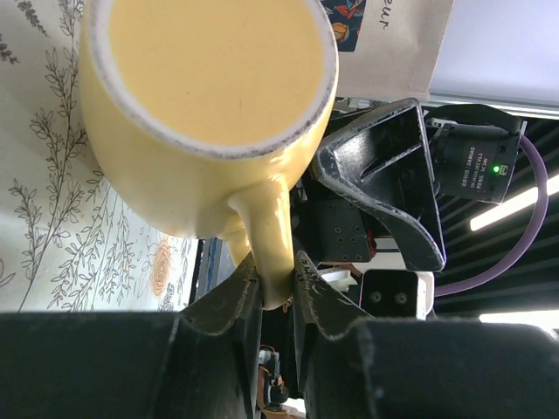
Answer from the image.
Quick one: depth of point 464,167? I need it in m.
Estimated at 0.248 m.
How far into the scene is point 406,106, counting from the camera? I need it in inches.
About 6.8 in.
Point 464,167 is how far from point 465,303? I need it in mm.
About 4002 mm.
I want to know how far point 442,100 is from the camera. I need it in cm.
I'd estimate 92.1 cm.
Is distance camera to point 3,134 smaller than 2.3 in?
no
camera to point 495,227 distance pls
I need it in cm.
Looks like 335.4 cm.
